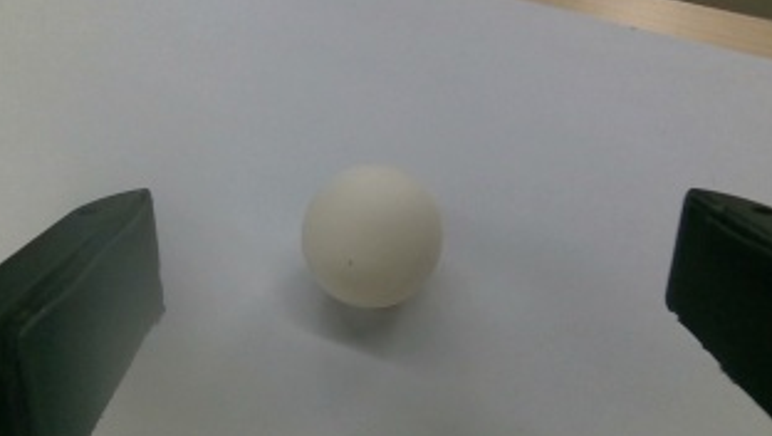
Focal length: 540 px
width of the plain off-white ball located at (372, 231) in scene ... 0.038 meters.
